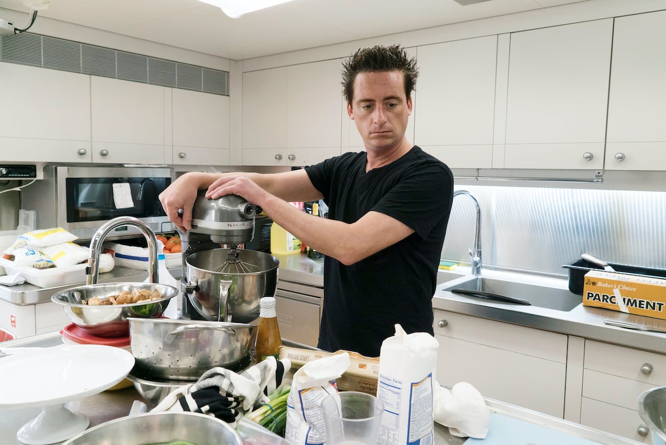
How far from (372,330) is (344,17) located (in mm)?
1739

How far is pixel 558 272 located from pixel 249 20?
2103 millimetres

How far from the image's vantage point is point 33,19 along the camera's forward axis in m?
2.33

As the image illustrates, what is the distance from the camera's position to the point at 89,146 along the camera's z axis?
2.89 m

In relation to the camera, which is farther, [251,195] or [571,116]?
[571,116]

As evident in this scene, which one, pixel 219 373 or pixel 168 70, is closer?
pixel 219 373

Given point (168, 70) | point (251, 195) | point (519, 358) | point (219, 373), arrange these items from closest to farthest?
point (219, 373), point (251, 195), point (519, 358), point (168, 70)

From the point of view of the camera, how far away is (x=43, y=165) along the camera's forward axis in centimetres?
280

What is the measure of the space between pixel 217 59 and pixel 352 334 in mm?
2683

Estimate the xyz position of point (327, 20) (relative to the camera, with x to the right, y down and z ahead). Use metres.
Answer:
(-0.03, -1.04, 2.61)

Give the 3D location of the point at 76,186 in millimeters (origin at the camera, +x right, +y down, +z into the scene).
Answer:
(-1393, -194, 2764)

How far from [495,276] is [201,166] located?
6.96ft

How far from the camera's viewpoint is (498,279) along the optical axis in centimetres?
270

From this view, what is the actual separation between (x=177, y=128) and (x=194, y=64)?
1.51ft

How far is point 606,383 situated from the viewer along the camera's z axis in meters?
1.91

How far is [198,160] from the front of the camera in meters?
3.48

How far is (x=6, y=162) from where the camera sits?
2654mm

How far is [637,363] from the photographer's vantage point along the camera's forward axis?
6.07 feet

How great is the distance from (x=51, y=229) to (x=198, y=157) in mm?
1100

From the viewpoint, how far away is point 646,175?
2.21 metres

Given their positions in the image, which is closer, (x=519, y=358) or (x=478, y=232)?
(x=519, y=358)

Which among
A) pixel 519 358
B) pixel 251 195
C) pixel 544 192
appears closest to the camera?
pixel 251 195

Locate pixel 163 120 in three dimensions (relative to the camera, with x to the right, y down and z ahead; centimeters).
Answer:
(-108, -65, 324)
